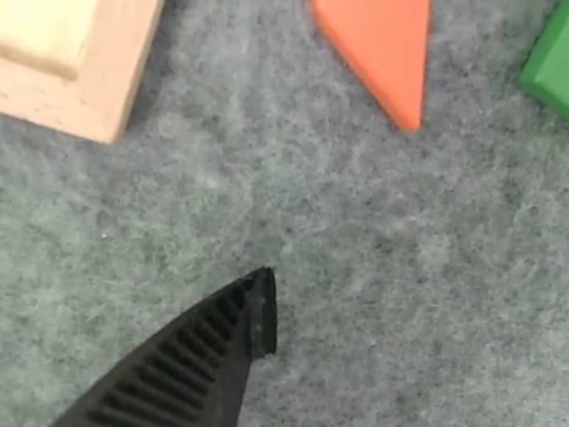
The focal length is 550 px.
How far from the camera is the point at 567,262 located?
14.4 cm

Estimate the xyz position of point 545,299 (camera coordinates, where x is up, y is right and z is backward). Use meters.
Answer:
(-0.023, 0.070, -0.145)

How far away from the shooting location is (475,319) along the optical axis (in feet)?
0.47

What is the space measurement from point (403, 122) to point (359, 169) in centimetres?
1.5

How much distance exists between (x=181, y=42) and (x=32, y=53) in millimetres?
29

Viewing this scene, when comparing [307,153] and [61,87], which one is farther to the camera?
[307,153]

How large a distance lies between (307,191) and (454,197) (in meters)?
0.04

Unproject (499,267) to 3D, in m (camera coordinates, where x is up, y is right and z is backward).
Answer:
(-0.014, 0.056, -0.141)

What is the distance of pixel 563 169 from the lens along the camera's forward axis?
0.14 metres

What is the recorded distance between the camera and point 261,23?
120mm

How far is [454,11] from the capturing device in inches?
5.03

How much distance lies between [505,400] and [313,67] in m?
0.10

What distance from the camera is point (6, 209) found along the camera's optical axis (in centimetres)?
11.7

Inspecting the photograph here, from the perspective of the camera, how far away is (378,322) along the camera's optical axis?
0.14m

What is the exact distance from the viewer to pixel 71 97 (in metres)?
0.11

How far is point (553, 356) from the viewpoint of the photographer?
14.8 cm

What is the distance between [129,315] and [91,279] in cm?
1.1

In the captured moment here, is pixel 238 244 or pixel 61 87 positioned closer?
pixel 61 87

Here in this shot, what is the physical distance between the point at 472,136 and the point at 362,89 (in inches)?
1.22

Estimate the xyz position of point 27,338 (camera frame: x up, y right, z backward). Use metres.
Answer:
(-0.026, -0.054, -0.122)
